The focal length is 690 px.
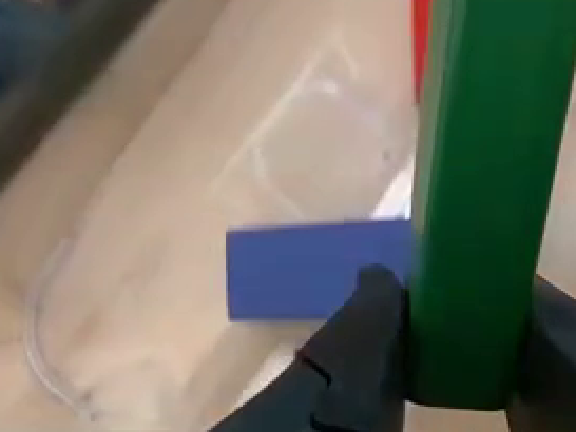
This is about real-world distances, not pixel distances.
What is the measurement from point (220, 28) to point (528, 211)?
159mm

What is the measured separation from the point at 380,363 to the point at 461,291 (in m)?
0.015

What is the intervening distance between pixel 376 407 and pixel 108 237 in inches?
6.49

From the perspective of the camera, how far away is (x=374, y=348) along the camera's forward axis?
0.076 meters

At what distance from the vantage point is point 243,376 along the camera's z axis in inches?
7.77

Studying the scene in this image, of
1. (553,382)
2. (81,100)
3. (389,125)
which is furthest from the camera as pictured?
(81,100)

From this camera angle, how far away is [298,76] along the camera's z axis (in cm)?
20.6

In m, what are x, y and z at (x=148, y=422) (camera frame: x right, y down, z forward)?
(-0.038, 0.058, 0.203)

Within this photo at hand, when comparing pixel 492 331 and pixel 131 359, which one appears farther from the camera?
pixel 131 359

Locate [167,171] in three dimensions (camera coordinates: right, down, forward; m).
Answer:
(-0.035, -0.014, 0.214)

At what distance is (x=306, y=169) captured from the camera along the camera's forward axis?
0.663 feet

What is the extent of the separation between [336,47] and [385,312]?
13.3 centimetres

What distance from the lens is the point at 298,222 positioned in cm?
20.1

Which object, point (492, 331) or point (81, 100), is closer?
point (492, 331)

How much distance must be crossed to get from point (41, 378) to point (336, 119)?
116mm

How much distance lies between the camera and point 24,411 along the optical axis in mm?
215

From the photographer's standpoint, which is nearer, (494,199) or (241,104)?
(494,199)

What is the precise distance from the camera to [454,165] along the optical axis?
0.075m

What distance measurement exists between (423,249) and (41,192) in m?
0.171

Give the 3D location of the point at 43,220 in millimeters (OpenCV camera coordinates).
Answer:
(-74, 1, 223)

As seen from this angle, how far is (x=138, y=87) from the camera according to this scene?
22.0 cm

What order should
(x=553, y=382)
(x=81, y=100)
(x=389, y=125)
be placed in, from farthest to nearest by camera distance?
(x=81, y=100)
(x=389, y=125)
(x=553, y=382)

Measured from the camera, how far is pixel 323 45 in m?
0.205
